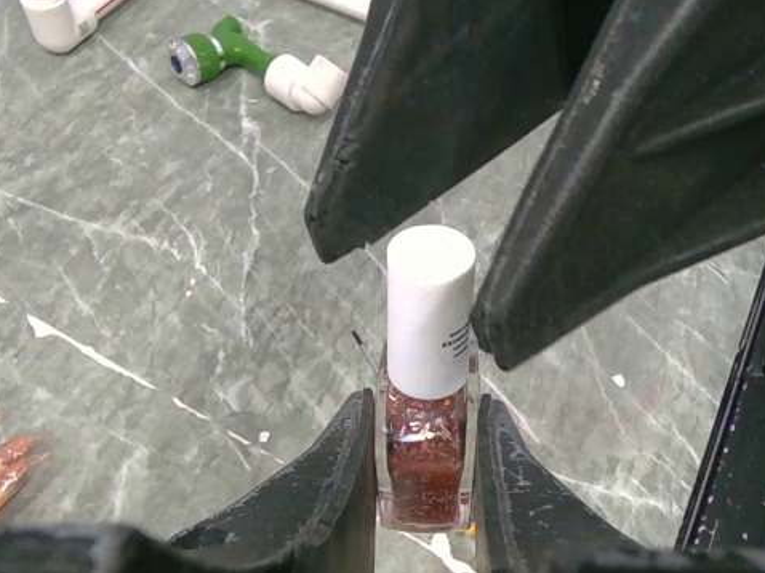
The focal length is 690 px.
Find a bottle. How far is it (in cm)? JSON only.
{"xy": [429, 370], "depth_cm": 12.6}
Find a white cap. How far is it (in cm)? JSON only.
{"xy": [429, 253], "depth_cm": 11.7}
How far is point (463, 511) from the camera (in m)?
0.144
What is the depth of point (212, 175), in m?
0.536
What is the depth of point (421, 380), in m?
0.127
